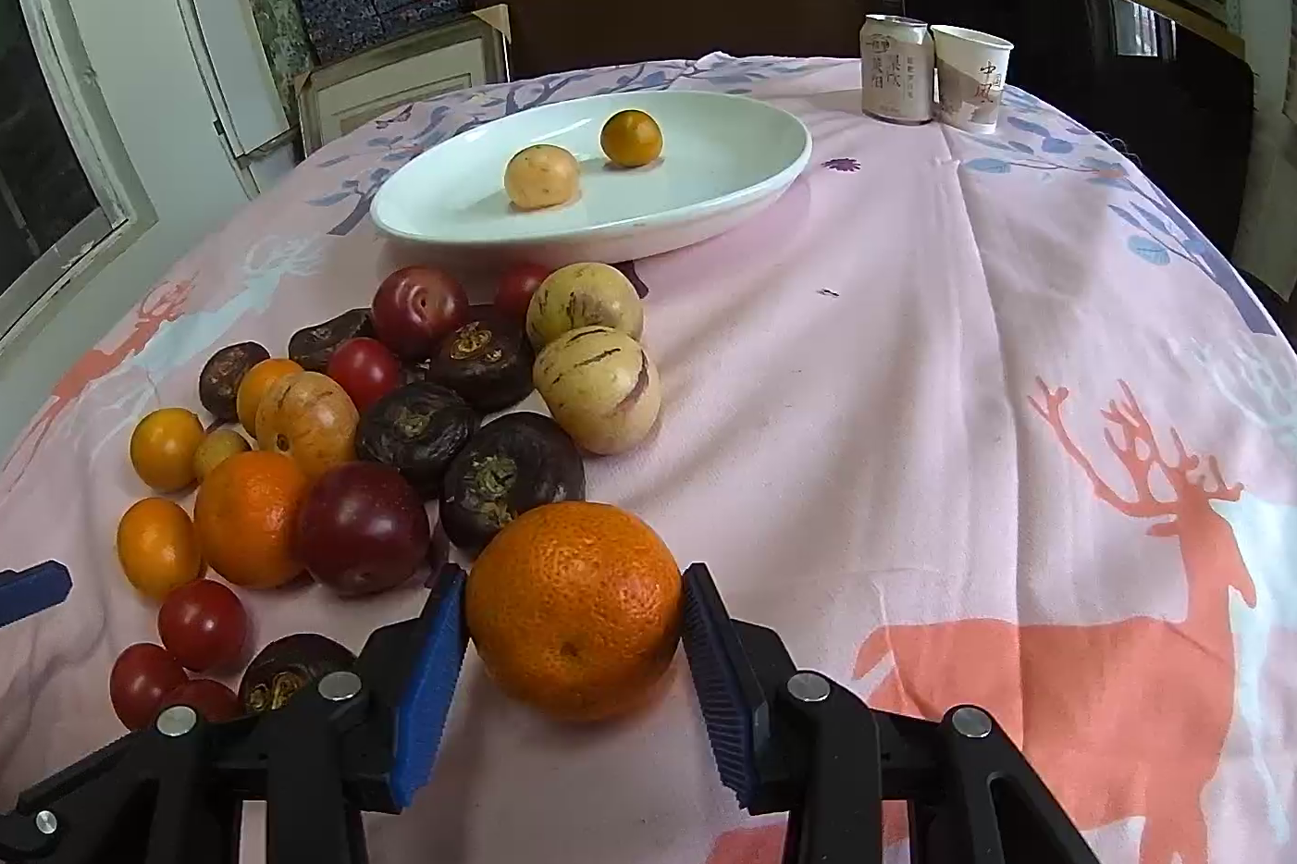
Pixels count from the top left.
Prompt: Before I do anything, I need to know how wide the small orange fruit at 575,586 is.
Response: 4.2 centimetres.

Prompt: Depth estimate for the paper cup, please.
Response: 28.7 centimetres.

Prompt: which of the small orange fruit at 575,586 and the plate does the camera see from farther away
Response: The plate.

